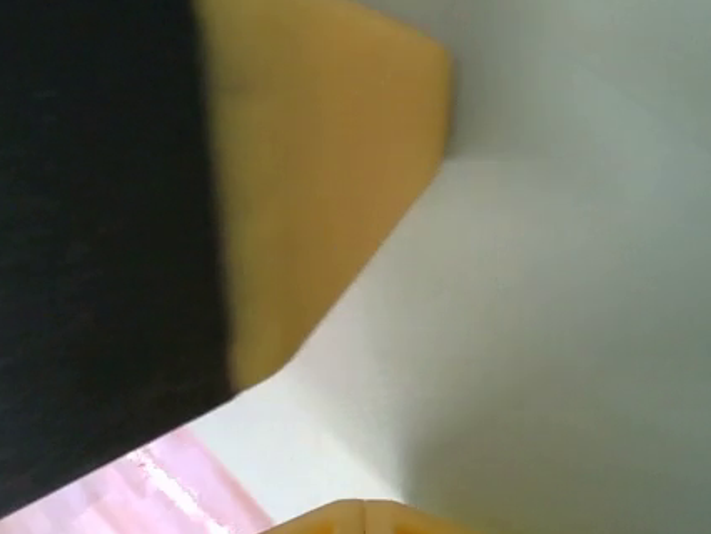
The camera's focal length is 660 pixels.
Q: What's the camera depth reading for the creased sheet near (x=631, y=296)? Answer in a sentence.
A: Looking through the camera, the creased sheet near (x=631, y=296) is about 2.8 inches away.
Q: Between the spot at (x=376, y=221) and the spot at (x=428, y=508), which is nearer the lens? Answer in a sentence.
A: Weighing the spot at (x=428, y=508) against the spot at (x=376, y=221) for camera distance, the nearer is the spot at (x=376, y=221).
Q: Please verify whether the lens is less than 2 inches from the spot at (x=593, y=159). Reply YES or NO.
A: NO.
